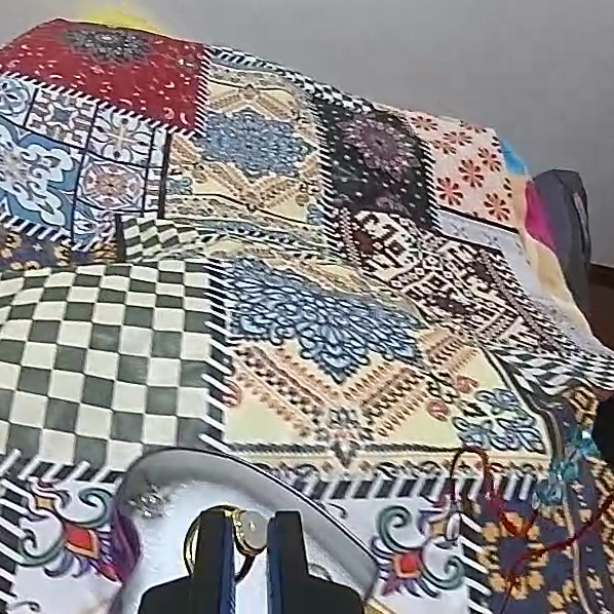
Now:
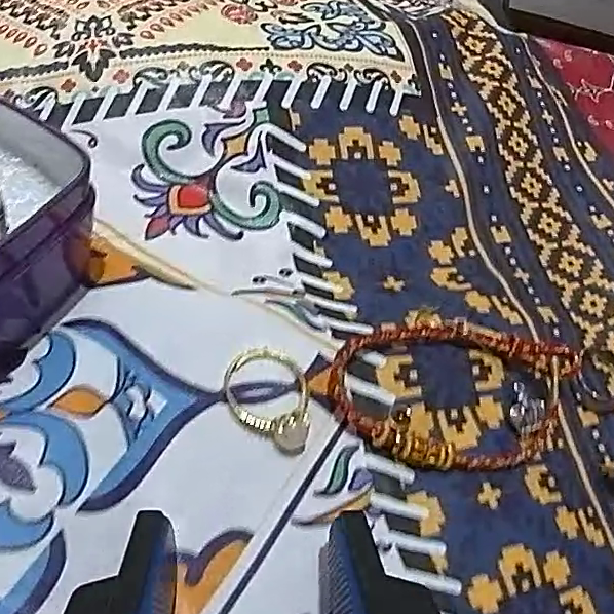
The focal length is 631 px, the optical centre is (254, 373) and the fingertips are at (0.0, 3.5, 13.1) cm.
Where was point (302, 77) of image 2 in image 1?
[483, 475]
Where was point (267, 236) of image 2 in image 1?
[454, 594]
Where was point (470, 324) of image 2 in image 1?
out of view
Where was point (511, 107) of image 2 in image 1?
[612, 480]
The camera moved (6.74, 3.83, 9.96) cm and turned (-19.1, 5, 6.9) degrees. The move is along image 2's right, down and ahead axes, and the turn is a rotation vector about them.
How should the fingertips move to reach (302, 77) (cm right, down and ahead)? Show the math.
Match in image 1: (483, 475)
Lens distortion: too large to triangulate
Estimated depth ≈ 19.4 cm
Right of the camera ≈ 1.6 cm
Down from the camera ≈ -9.9 cm
Offset = (right, down, depth) - fingertips = (1.6, -9.9, 19.4) - (0.0, 3.5, 13.1) = (1.6, -13.4, 6.3) cm
If I closed now, would that point be between the fingertips? no
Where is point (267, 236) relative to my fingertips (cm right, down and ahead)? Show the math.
Match in image 1: (454, 594)
Lens distortion: too large to triangulate
Estimated depth ≈ 18.4 cm
Right of the camera = (x - centre x) × depth / focal length = (267 - 254) × 18.4 / 631 = 0.4 cm
Down from the camera = (y - centre y) × depth / focal length = (236 - 373) × 18.4 / 631 = -4.0 cm
Offset = (right, down, depth) - fingertips = (0.4, -4.0, 18.4) - (0.0, 3.5, 13.1) = (0.4, -7.5, 5.3) cm
If I closed now, would that point be between the fingertips? no
